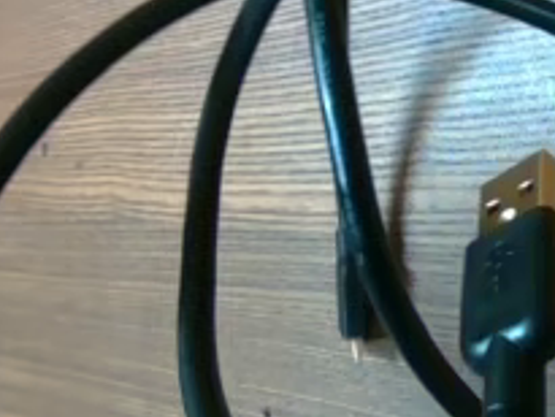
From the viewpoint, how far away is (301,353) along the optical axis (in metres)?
0.262

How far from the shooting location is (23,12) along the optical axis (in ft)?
1.368

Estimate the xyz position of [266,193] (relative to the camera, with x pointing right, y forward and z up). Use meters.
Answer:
(-0.002, 0.276, 0.004)

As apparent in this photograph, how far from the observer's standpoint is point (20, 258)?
42.3 centimetres

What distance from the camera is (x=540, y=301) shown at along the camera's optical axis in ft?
0.387

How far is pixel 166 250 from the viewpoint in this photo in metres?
0.323

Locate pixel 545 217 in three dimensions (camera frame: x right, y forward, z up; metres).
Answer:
(0.039, 0.125, -0.001)

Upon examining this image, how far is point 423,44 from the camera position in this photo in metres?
0.225

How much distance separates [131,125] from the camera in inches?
13.44

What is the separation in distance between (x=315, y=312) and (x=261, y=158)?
0.173ft

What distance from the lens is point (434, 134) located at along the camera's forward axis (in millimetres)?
221

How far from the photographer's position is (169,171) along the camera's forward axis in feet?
1.052

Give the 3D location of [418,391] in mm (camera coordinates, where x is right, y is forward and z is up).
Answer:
(37, 224, -48)
